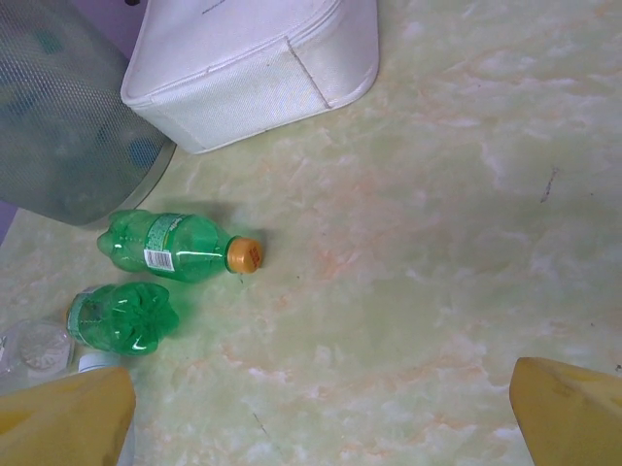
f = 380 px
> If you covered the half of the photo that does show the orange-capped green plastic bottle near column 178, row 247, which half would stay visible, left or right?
right
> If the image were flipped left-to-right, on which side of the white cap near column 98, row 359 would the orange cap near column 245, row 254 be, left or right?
left
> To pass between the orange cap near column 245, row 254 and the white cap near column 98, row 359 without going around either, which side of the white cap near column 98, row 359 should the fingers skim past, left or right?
right
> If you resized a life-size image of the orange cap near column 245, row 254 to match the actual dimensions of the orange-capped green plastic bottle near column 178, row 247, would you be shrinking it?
no
